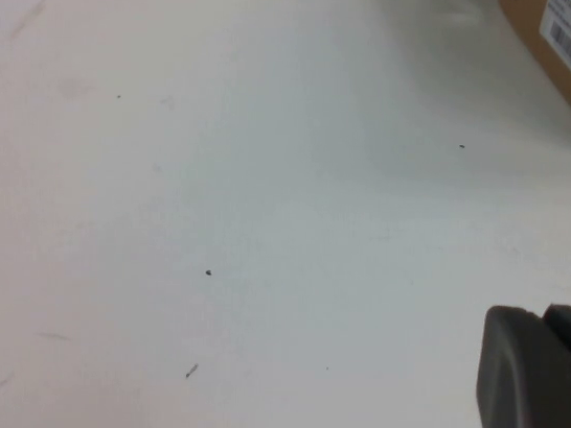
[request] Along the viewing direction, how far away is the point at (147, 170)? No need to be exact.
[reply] 13 inches.
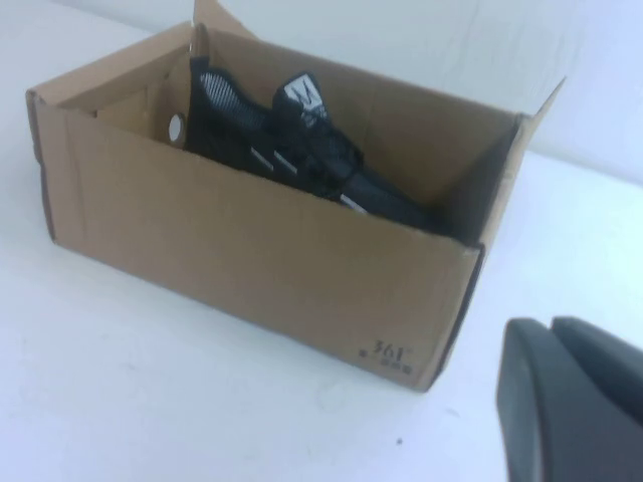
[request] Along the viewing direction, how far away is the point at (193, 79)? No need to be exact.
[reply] 21 inches.
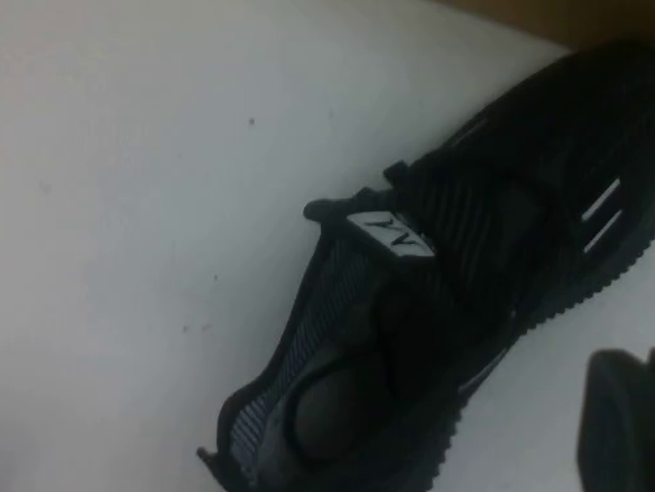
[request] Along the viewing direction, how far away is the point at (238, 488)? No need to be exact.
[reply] 13 inches.
